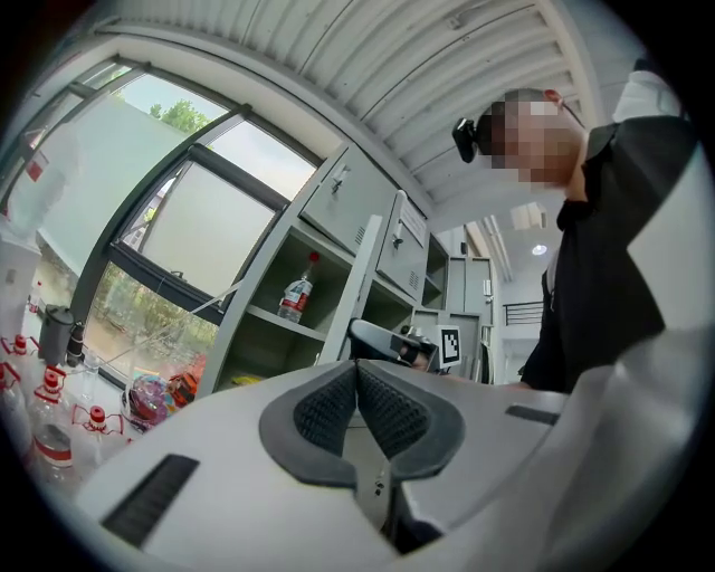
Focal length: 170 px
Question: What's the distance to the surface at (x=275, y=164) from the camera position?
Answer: Around 1.17 m.

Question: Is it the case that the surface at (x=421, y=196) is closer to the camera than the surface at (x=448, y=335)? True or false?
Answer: False.

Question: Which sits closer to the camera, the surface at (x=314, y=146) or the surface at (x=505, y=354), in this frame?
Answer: The surface at (x=314, y=146).

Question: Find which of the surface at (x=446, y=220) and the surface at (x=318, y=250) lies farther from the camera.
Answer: The surface at (x=446, y=220).

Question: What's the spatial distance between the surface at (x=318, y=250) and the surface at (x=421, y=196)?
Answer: Around 1.66 m.

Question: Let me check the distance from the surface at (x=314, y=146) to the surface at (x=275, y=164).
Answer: Around 0.41 m.

